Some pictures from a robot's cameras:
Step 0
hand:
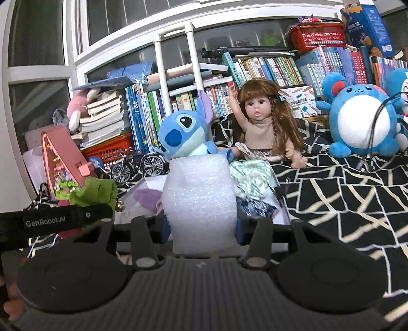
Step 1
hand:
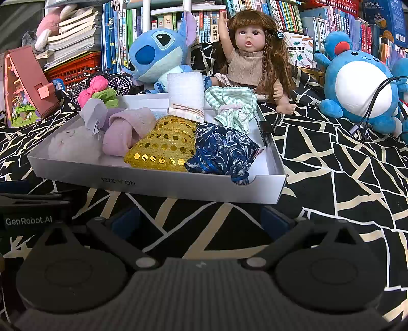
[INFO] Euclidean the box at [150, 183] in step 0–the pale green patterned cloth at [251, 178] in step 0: 26.2 cm
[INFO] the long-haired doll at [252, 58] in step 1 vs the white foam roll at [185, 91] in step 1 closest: the white foam roll
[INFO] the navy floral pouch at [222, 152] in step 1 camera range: 17.0 cm
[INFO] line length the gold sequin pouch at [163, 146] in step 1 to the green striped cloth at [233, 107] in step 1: 11.7 cm
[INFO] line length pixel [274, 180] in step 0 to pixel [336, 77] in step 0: 36.5 cm
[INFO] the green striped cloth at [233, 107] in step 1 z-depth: 24.7 cm
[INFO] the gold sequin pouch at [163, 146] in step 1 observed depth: 18.8 cm
